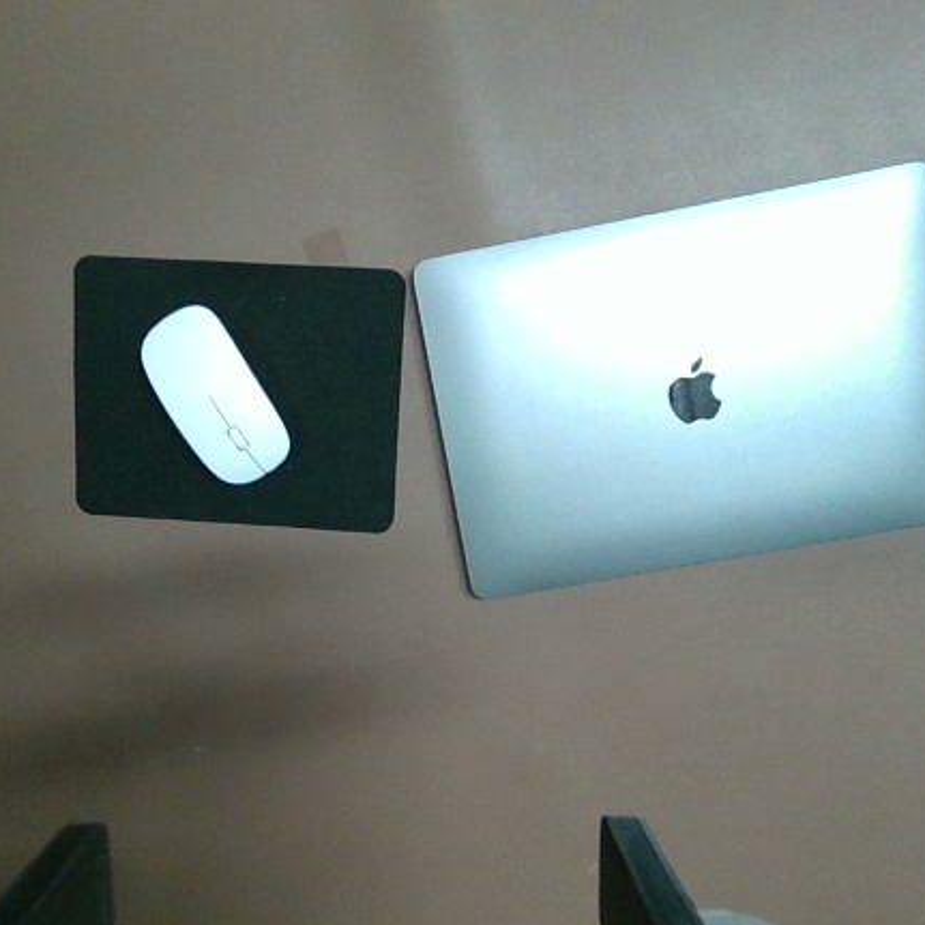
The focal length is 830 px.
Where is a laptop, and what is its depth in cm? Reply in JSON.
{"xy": [713, 380], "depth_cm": 49.6}
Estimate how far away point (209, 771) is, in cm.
56.4
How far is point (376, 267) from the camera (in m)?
0.502
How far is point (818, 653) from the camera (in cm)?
52.7
